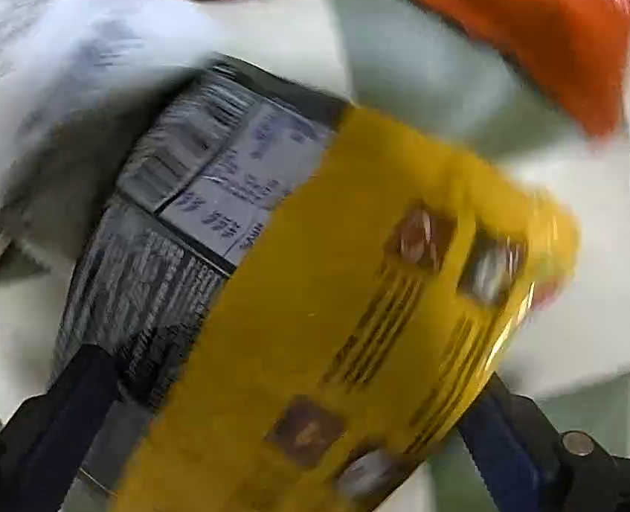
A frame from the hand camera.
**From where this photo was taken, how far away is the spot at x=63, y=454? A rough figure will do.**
approx. 0.07 m

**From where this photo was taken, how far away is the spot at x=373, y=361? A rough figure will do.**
approx. 0.09 m

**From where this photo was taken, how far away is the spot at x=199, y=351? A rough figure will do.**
approx. 0.09 m

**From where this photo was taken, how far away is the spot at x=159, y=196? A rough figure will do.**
approx. 0.09 m

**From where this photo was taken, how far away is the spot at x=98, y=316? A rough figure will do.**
approx. 0.10 m

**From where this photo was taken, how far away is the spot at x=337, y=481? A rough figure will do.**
approx. 0.09 m

